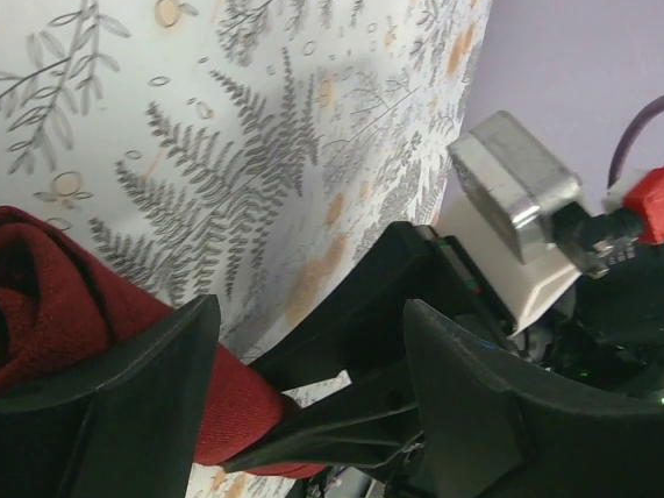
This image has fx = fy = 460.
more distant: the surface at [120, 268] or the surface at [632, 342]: the surface at [632, 342]
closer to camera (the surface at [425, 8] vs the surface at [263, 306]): the surface at [263, 306]
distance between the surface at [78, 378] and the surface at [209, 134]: 10.3 cm
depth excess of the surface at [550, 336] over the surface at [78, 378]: 14.8 cm
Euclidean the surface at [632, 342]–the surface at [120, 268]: 21.4 cm
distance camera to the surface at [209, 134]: 15.9 cm
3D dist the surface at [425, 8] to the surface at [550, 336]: 22.8 cm
